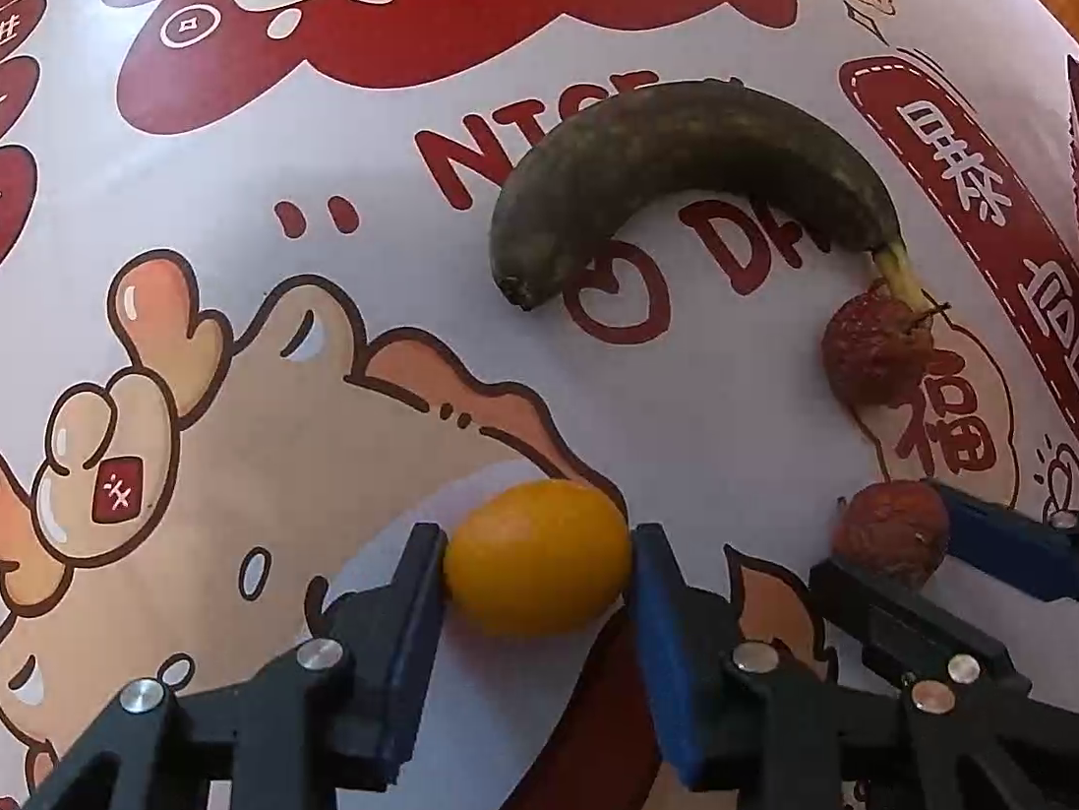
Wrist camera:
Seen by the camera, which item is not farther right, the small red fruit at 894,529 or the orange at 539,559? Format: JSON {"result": "the orange"}
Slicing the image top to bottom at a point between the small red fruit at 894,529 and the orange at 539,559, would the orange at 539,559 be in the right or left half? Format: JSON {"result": "left"}
